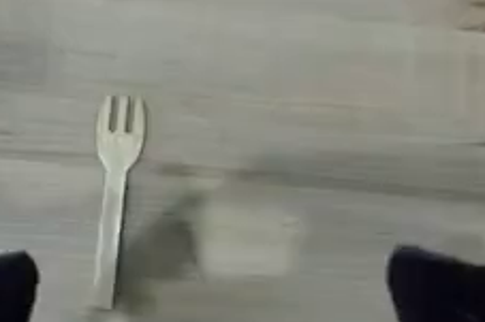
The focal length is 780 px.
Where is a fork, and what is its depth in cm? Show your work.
Location: (122, 107)
Opposite edges: (117, 280), (121, 97)
Apparent size = √((121 − 117)² + (280 − 97)²) = 183 px
Real size ≈ 9.7 cm
Depth = focal length × real size ÷ apparent size = 780 × 9.7 ÷ 183 = 41.3 cm
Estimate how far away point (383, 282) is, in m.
0.413
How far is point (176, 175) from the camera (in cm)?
41.4
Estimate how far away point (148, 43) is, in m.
0.414
